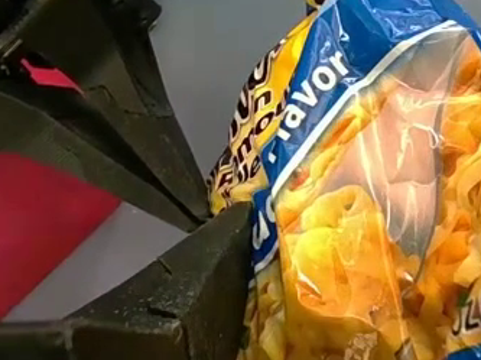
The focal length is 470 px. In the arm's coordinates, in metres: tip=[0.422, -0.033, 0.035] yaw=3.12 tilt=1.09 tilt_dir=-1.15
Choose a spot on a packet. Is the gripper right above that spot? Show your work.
Packet: pixel (403, 317)
Spot straight below the gripper: (352, 225)
Error right in the image ≈ 0.017 m
Error up in the image ≈ -0.025 m
Image right, in the arm's axes = (cos(yaw), sin(yaw)) = (cos(3.12), sin(3.12)) = (-1.000, 0.022)
Image up, in the arm's axes = (-sin(yaw), cos(yaw)) = (-0.022, -1.000)
Move = error right · image right + error up · image up = 0.017 · (-1.000, 0.022) + (-0.025) · (-0.022, -1.000) = (-0.016, 0.025) m
Goal = tip + move = (0.422, -0.033) + (-0.016, 0.025) = (0.406, -0.008) m
Distance to move = √((-0.016)² + 0.025²) = 0.030 m
Lined up (within 0.02 m)? 0.030 ≥ 0.02, so no
